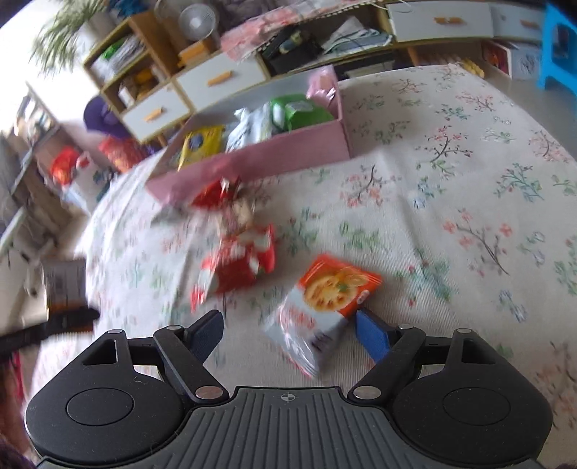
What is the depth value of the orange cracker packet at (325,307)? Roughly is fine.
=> The orange cracker packet at (325,307) lies at roughly 156 mm from the camera.
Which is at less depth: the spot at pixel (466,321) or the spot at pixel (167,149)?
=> Looking at the spot at pixel (466,321) and the spot at pixel (167,149), the camera sits closer to the spot at pixel (466,321).
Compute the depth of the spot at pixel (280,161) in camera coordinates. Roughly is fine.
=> The spot at pixel (280,161) is at a depth of 259 mm.
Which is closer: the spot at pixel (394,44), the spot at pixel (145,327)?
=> Between the spot at pixel (394,44) and the spot at pixel (145,327), the one closer to the camera is the spot at pixel (145,327).
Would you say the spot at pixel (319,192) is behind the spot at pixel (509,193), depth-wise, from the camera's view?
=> yes
